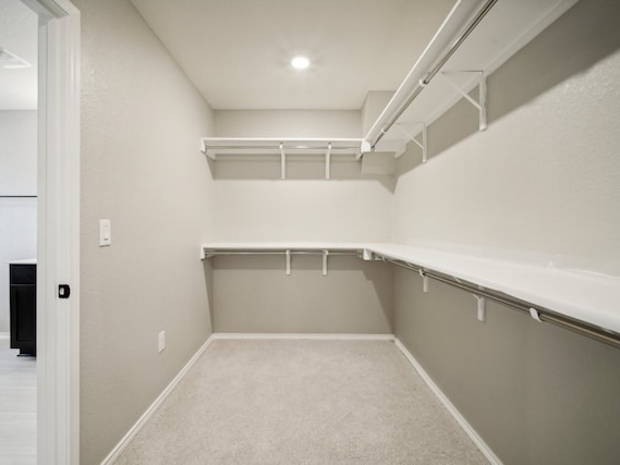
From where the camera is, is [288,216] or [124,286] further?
[288,216]

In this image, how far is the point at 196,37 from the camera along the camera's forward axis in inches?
68.1

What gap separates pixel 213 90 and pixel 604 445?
3009 mm

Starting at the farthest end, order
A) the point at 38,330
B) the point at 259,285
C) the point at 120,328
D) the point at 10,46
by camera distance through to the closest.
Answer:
the point at 259,285 → the point at 10,46 → the point at 120,328 → the point at 38,330

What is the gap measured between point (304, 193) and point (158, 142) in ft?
4.77

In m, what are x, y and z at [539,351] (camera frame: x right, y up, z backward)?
(0.87, -0.45, -1.10)

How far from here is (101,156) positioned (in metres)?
1.24

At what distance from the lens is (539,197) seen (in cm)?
108

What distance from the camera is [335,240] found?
288 cm

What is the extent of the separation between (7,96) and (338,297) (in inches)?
146

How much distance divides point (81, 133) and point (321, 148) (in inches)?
76.3

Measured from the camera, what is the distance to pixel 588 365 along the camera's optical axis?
917 millimetres

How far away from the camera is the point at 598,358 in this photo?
0.89m

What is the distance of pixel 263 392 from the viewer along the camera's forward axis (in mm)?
1894

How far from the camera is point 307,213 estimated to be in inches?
113

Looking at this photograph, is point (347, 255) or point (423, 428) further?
point (347, 255)

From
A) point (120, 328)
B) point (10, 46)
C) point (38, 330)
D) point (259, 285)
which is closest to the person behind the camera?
point (38, 330)

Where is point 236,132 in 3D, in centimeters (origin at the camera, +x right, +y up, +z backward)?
(-76, 103, -284)

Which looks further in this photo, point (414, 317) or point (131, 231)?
point (414, 317)

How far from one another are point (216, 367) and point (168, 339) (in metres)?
0.55

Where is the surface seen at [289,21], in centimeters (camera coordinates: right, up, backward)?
(-12, 123, -162)

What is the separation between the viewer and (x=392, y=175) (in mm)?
2859

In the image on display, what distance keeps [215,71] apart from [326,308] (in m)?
2.33
